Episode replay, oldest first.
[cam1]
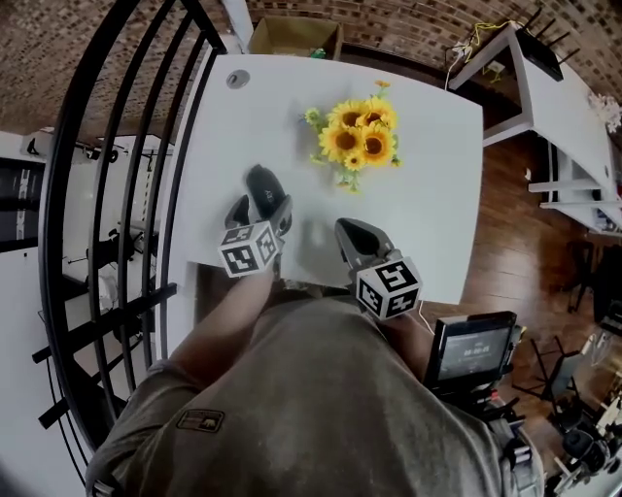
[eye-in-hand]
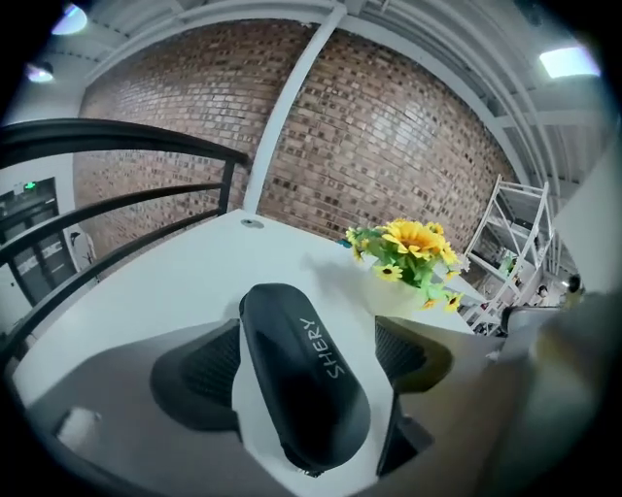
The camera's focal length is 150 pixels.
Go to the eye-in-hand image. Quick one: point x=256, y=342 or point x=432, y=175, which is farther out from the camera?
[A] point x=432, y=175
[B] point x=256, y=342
[A]

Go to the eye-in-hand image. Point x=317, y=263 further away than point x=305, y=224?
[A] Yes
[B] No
[B]

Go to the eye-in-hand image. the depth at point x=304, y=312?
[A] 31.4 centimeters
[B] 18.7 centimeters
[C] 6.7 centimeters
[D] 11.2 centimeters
[D]

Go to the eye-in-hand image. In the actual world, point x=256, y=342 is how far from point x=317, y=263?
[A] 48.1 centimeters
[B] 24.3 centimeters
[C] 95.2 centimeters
[B]

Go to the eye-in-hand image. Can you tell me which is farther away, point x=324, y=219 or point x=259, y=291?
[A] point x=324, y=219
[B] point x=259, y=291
[A]

